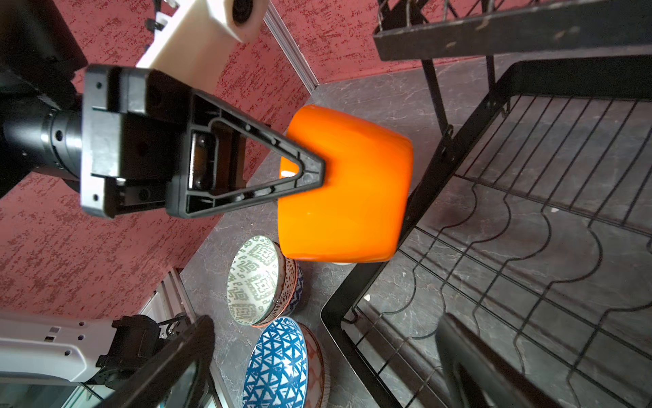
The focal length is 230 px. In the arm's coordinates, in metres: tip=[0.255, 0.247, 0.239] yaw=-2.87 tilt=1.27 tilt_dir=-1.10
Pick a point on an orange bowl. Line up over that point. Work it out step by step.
Orange bowl: pixel (340, 221)
Going straight down, the gripper lands at: (437, 384)
Offset right in the image ~ 0.007 m, after correcting for the viewing angle (in raw pixels, the point is left of the landing spot)
Offset up in the image ~ 0.057 m
Image right, in the arm's axes = (cos(yaw), sin(yaw)) = (cos(-2.87), sin(-2.87)) = (-0.963, -0.268)
Image up, in the arm's axes = (-sin(yaw), cos(yaw)) = (0.268, -0.963)
Move = offset right * image right + offset up * image up = 0.007 * (-0.963, -0.268) + 0.057 * (0.268, -0.963) = (0.009, -0.057) m
Goal = tip + move = (0.255, 0.247) + (0.009, -0.057) = (0.264, 0.190) m
Length of the move = sqrt(0.009**2 + (-0.057)**2) = 0.058 m
Lined up already (within 0.02 m)? 0.058 >= 0.02, so no
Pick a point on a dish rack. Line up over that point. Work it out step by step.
Dish rack: pixel (553, 204)
Going straight down, the gripper lands at: (437, 384)
Offset right in the image ~ 0.166 m
Offset up in the image ~ 0.128 m
Image right, in the arm's axes = (cos(yaw), sin(yaw)) = (cos(-2.87), sin(-2.87)) = (-0.963, -0.268)
Image up, in the arm's axes = (-sin(yaw), cos(yaw)) = (0.268, -0.963)
Move = offset right * image right + offset up * image up = 0.166 * (-0.963, -0.268) + 0.128 * (0.268, -0.963) = (-0.126, -0.168) m
Goal = tip + move = (0.255, 0.247) + (-0.126, -0.168) = (0.129, 0.079) m
Length of the move = sqrt((-0.126)**2 + (-0.168)**2) = 0.210 m
Lined up already (within 0.02 m)? 0.210 >= 0.02, so no
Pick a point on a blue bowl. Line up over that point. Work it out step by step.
Blue bowl: pixel (277, 369)
Going straight down, the gripper lands at: (437, 384)
Offset right in the image ~ -0.187 m
Offset up in the image ~ 0.024 m
Image right, in the arm's axes = (cos(yaw), sin(yaw)) = (cos(-2.87), sin(-2.87)) = (-0.963, -0.268)
Image up, in the arm's axes = (-sin(yaw), cos(yaw)) = (0.268, -0.963)
Move = offset right * image right + offset up * image up = -0.187 * (-0.963, -0.268) + 0.024 * (0.268, -0.963) = (0.187, 0.027) m
Goal = tip + move = (0.255, 0.247) + (0.187, 0.027) = (0.442, 0.274) m
Length of the move = sqrt(0.187**2 + 0.027**2) = 0.189 m
Lined up already (within 0.02 m)? 0.189 >= 0.02, so no
